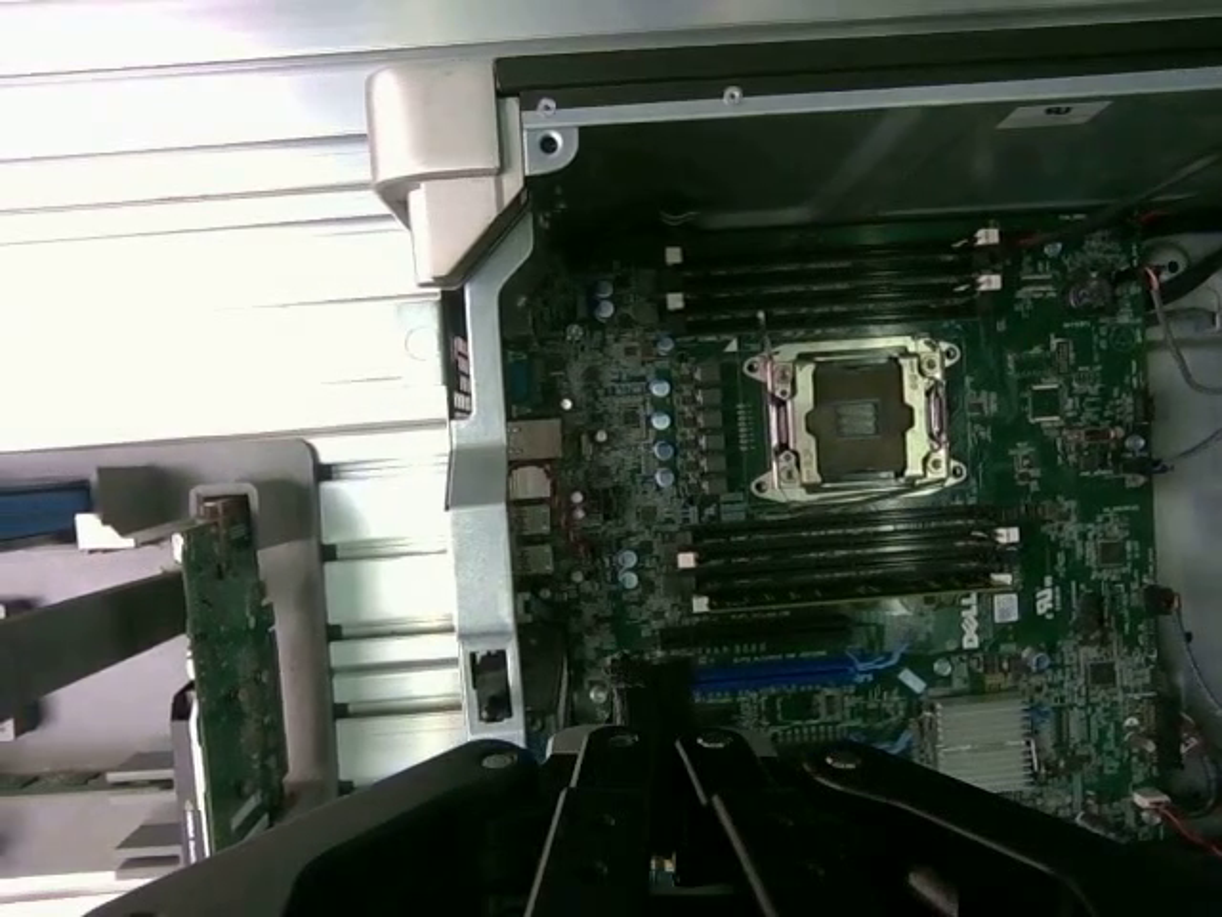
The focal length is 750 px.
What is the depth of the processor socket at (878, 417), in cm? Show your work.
Actual size ≈ 8.4 cm
Edges: (769, 424), (946, 414)
Apparent size = sqrt((946 - 769)^2 + (424 - 414)^2) = 177 px
Distance from the camera = focal length * actual size / apparent size = 750 * 8.4 / 177 = 35.6 cm
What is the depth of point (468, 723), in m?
0.205
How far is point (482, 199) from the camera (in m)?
0.202
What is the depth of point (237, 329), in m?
0.367
